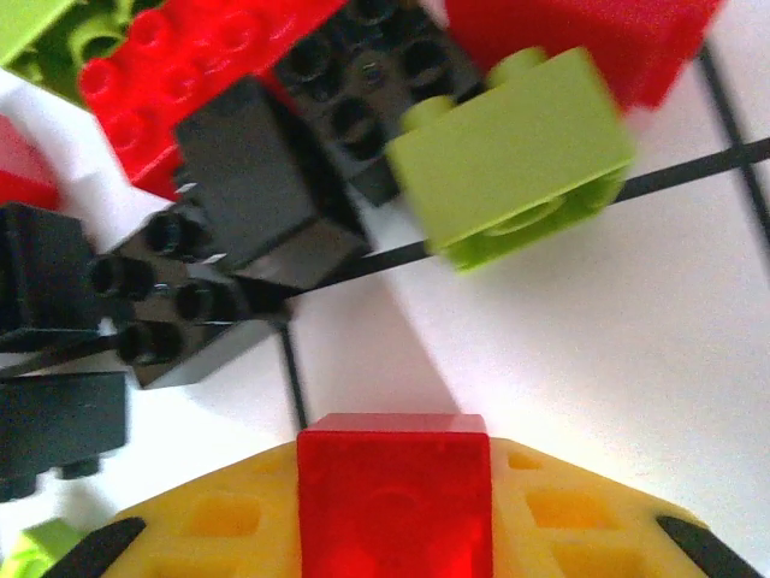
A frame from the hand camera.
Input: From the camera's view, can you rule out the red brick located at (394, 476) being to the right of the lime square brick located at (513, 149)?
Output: yes
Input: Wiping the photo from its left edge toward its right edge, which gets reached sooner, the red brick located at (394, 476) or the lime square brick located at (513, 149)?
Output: the red brick
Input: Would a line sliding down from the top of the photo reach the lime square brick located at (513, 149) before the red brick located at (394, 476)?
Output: yes
